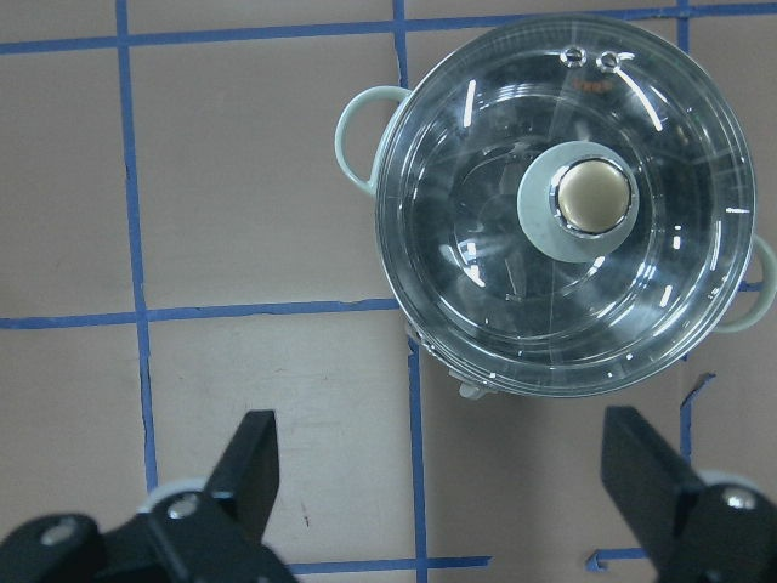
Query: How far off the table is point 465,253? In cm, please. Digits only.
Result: 4.6
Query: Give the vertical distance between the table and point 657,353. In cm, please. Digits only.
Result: 13.3
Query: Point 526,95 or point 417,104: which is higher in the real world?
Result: point 417,104
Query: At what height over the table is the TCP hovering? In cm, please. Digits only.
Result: 33.8
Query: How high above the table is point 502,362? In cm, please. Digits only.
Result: 12.9
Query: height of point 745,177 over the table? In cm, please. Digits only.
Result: 13.9
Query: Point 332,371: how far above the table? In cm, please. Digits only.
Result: 0.0
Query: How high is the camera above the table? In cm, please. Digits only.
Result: 49.5
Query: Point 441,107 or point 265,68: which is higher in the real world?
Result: point 441,107
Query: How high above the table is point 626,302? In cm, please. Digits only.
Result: 8.5
